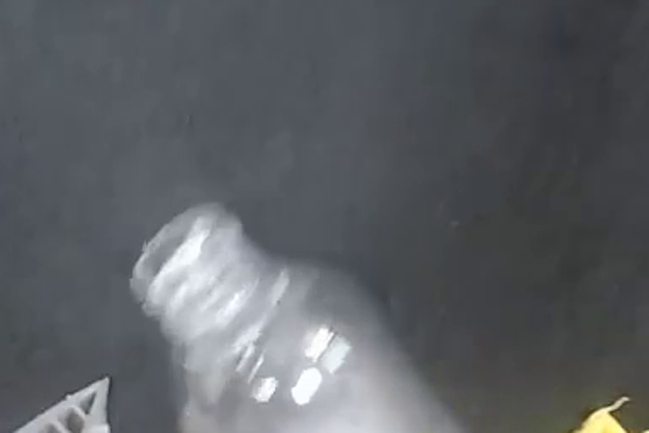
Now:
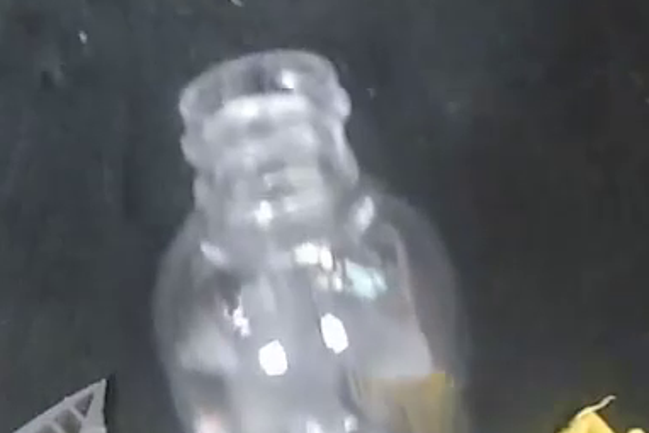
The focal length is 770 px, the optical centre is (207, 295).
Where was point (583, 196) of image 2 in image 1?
[545, 377]
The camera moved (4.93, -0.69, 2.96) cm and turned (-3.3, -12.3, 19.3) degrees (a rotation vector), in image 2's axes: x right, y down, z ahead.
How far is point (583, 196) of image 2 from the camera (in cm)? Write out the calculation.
In image 1: (545, 377)
Lens distortion: small
With the camera's turn undone = (545, 377) rotated by (3.3, 12.3, -19.3) degrees = (765, 179)
Disparity in x = 765 − 583 = 182 px
Pixels from centre = 765 − 207 = 558 px
Depth = (focal length × move right − pixels from centre × move ahead) / disparity = (770 × 4.93 − 558 × 2.96) / 182 = (3796.1 − 1651.68) / 182 = 2144.42 / 182 = 11.8 cm
